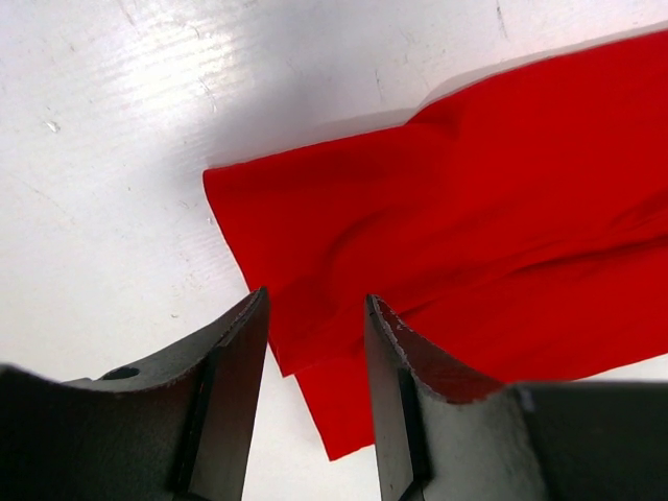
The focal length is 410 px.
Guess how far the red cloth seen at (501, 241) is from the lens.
24.0cm
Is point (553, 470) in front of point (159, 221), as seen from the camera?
Yes
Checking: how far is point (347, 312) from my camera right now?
24.0cm
